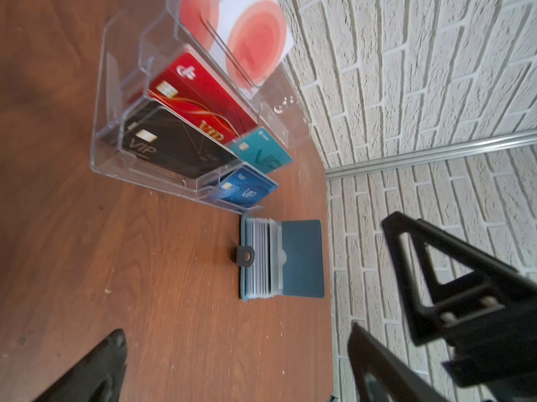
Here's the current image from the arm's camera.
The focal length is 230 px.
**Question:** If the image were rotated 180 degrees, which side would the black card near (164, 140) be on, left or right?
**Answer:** right

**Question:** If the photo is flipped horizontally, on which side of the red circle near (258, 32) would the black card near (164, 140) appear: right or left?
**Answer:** right

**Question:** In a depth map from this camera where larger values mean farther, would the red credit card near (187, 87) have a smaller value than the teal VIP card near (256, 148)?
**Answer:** yes

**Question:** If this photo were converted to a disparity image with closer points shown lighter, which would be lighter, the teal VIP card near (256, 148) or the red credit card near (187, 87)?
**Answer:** the red credit card

